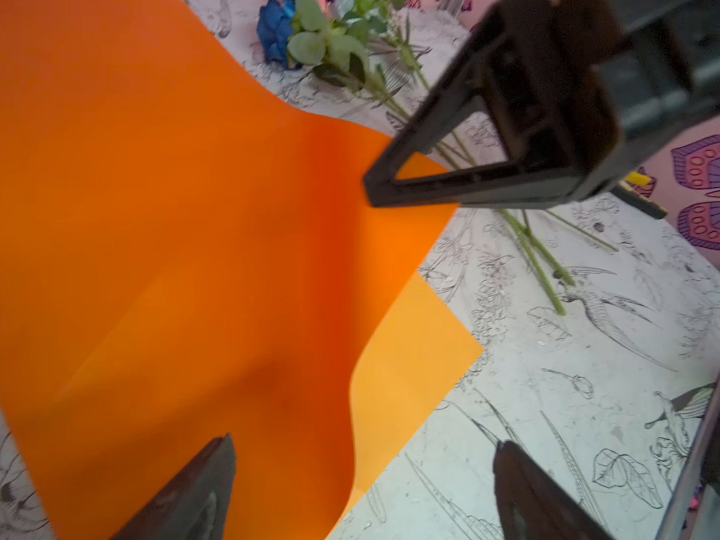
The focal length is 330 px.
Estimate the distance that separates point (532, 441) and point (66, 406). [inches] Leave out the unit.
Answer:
12.2
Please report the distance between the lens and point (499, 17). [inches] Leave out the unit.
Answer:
4.5
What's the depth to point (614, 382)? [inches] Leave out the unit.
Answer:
12.3
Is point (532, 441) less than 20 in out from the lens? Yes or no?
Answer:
Yes.
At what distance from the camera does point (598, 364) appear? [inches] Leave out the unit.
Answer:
12.6
